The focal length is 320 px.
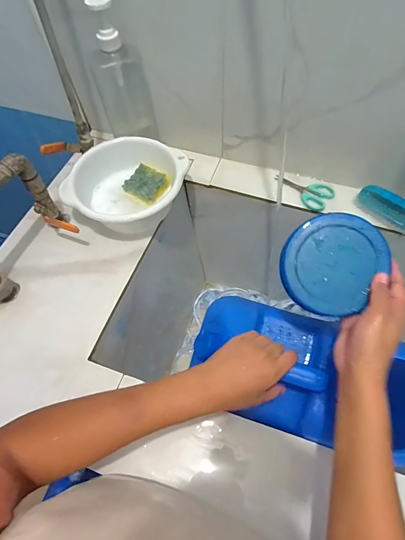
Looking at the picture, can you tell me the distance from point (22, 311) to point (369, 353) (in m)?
0.541

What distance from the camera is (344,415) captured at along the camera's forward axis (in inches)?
12.69

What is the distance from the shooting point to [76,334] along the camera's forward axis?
528 millimetres

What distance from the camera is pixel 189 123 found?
68.1 cm

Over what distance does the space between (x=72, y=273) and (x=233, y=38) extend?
47.8 cm

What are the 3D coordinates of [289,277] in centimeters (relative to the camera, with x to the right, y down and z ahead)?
(10.3, 1.0, 37.8)

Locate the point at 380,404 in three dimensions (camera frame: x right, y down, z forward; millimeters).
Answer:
(175, 133, 306)

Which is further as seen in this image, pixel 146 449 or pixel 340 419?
pixel 146 449

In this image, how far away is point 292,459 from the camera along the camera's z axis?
0.431 metres

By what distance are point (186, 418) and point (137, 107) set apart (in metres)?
0.581

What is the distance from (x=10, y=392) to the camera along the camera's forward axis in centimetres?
48.9

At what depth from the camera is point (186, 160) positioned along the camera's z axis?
0.610 meters

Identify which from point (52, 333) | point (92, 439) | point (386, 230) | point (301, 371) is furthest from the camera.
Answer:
point (386, 230)

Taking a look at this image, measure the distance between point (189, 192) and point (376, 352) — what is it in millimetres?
519

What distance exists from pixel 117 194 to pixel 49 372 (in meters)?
0.355

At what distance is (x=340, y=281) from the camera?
1.203 ft

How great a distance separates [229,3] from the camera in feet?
1.612

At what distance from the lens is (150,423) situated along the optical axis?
13.18 inches

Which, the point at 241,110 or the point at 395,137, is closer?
the point at 395,137

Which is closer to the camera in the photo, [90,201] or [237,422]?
[237,422]

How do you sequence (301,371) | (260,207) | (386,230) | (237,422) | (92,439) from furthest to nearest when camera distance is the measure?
(260,207)
(386,230)
(237,422)
(301,371)
(92,439)

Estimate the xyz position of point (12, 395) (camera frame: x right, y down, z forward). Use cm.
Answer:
(-28.8, 19.2, 48.7)

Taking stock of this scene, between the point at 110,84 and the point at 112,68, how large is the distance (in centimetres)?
3.1
